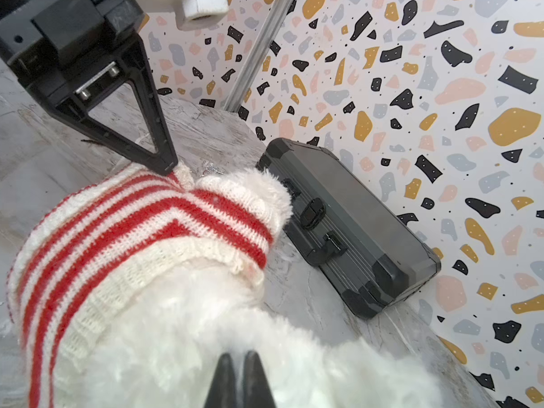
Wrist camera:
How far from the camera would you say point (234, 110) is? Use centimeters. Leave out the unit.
91.6
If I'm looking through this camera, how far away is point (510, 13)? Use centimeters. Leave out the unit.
55.1
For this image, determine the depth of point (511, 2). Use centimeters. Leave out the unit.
55.1
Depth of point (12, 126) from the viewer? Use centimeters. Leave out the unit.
35.5
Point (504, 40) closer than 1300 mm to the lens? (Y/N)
Y
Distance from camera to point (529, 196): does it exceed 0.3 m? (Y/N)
Y
